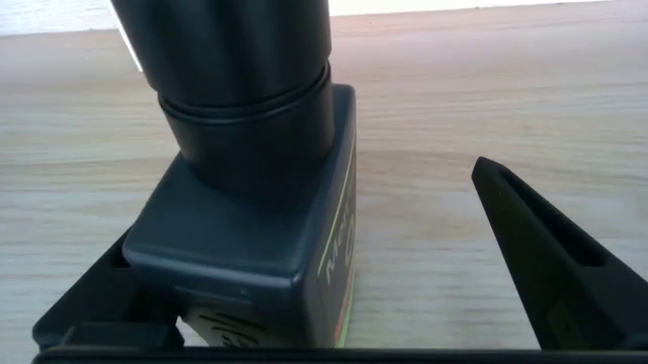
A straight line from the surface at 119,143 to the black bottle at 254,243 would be 22.6cm long.
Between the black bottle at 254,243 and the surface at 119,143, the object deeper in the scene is the surface at 119,143.
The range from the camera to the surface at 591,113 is 22.0cm.
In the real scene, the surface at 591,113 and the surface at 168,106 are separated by 26.5cm, point to point.
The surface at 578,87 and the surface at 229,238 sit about 28.3cm from each other.
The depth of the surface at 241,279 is 5.0cm.
